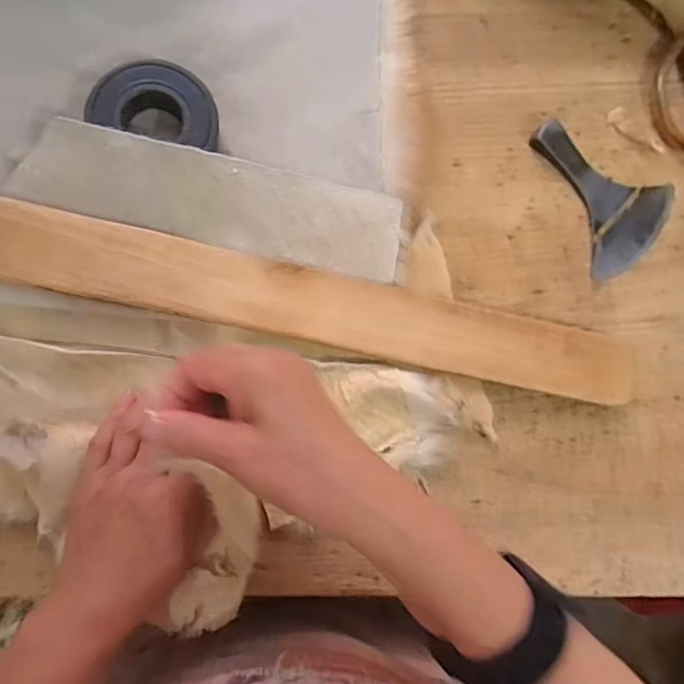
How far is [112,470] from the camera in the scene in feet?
1.010

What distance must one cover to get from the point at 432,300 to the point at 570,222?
142 millimetres

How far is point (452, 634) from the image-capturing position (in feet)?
0.810

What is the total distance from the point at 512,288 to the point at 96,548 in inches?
13.58

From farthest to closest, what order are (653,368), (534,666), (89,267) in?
1. (653,368)
2. (89,267)
3. (534,666)

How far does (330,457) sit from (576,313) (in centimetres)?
28.7

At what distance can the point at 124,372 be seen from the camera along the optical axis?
342 mm

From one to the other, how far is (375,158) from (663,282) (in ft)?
0.838

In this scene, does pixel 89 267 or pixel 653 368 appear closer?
pixel 89 267

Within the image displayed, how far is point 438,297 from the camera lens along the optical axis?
39.9 cm

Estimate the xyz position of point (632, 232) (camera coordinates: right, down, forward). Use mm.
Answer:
(226, -87, 452)

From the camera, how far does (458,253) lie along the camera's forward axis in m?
0.416

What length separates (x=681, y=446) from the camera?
1.451 feet

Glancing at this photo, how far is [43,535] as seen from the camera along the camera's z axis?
1.023 ft

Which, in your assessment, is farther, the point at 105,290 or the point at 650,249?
the point at 650,249

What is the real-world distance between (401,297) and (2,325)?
0.887 feet

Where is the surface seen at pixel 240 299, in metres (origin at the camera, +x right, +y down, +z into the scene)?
(-0.070, -0.029, 0.350)

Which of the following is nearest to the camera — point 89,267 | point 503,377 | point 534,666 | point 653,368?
point 534,666

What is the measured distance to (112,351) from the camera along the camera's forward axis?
1.115 ft

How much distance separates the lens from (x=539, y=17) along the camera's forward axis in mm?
458

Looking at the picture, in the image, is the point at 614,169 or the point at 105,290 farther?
the point at 614,169

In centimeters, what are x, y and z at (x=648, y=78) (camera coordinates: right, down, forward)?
(24.6, -21.6, 47.0)

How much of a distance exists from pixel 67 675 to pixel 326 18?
0.459 m
